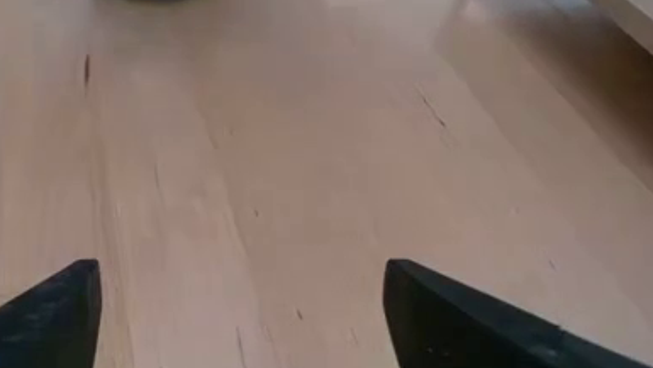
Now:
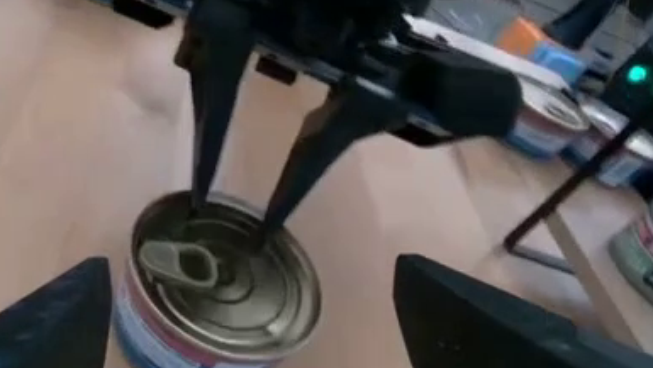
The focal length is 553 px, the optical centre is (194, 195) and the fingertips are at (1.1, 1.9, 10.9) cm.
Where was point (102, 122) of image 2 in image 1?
[2, 13]
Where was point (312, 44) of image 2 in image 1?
out of view
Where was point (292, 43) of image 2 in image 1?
out of view
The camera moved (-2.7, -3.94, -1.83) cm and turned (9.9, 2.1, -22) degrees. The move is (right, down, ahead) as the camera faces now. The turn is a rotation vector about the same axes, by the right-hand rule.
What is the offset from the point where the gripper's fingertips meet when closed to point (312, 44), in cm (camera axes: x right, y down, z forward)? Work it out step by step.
In image 1: out of view, so can't triangulate
Depth by eye ≈ 24.4 cm
Right of the camera = (x − centre x) × depth ÷ focal length = (312 − 194) × 24.4 ÷ 553 = 5.2 cm
Down from the camera = (y − centre y) × depth ÷ focal length = (44 − 195) × 24.4 ÷ 553 = -6.7 cm
From the fingertips = (right, down, depth) − fingertips = (5.2, -6.7, 24.4) − (1.1, 1.9, 10.9) = (4.1, -8.6, 13.5) cm
Between the fingers? no
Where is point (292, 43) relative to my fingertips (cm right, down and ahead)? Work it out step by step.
In image 1: out of view, so can't triangulate
Depth by eye ≈ 24.5 cm
Right of the camera = (x − centre x) × depth ÷ focal length = (292 − 194) × 24.5 ÷ 553 = 4.3 cm
Down from the camera = (y − centre y) × depth ÷ focal length = (43 − 195) × 24.5 ÷ 553 = -6.7 cm
From the fingertips = (right, down, depth) − fingertips = (4.3, -6.7, 24.5) − (1.1, 1.9, 10.9) = (3.2, -8.6, 13.6) cm
Between the fingers? no
